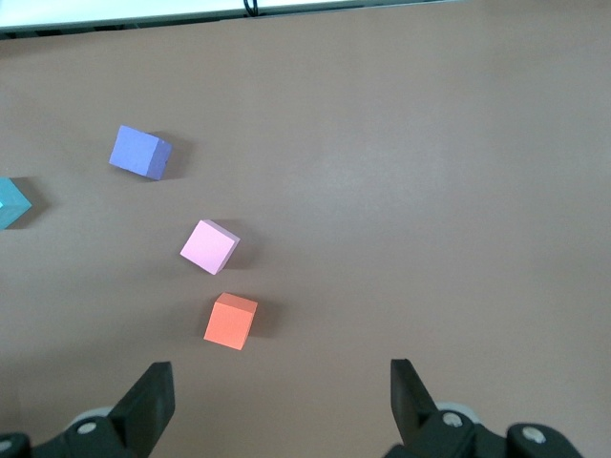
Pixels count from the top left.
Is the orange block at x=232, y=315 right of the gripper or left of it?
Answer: Left
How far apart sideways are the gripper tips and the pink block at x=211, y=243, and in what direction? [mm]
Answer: Left by 127 millimeters
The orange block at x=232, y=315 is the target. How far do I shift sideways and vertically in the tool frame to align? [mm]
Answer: Left by 98 millimeters and down by 111 millimeters
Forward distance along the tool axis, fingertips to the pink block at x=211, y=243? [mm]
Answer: 381 millimeters
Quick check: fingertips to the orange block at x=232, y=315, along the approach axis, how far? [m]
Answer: 0.376 meters
